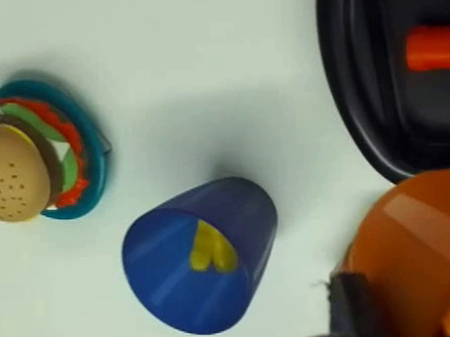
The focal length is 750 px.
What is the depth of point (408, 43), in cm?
36.6
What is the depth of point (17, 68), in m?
0.488
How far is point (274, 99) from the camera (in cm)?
42.5
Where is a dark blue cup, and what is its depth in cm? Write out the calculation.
Location: (197, 299)
Edge pixels: (165, 322), (226, 178)
Span in pixels = sqrt((226 - 165)^2 + (322 - 178)^2) = 156 px
Actual span ≈ 9.0 cm
Depth = focal length * actual span / span in pixels = 750 * 9.0 / 156 = 43.3 cm
